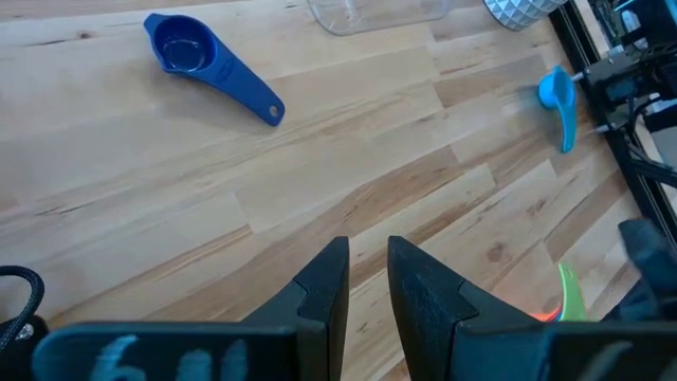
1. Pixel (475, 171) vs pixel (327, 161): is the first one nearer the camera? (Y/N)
N.
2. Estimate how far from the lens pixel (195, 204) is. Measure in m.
0.288 meters.
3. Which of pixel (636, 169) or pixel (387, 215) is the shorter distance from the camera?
Pixel (387, 215).
